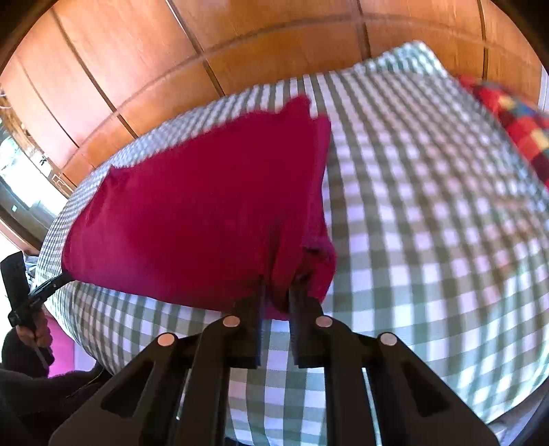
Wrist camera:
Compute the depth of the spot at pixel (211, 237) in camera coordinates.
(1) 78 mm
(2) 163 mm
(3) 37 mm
2
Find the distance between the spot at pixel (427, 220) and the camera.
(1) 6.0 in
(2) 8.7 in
1
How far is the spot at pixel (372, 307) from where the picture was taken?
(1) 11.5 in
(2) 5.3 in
2
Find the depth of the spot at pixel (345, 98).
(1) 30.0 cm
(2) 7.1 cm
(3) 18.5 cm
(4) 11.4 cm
1
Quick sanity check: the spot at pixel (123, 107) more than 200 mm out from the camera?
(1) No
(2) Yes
2
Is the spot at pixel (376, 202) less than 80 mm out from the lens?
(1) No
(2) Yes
1
